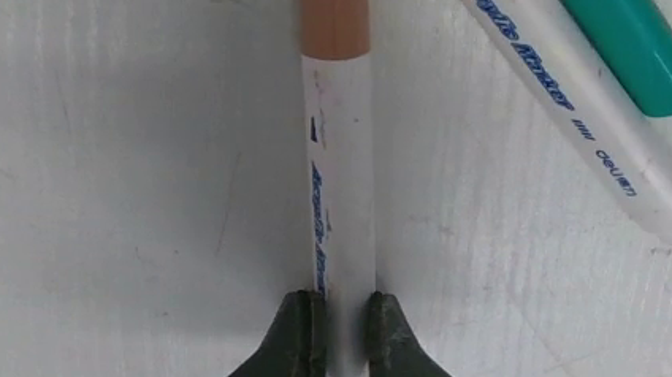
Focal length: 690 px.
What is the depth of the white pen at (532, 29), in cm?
12.0
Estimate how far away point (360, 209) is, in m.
0.14
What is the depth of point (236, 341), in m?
0.16
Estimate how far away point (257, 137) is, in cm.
13.8
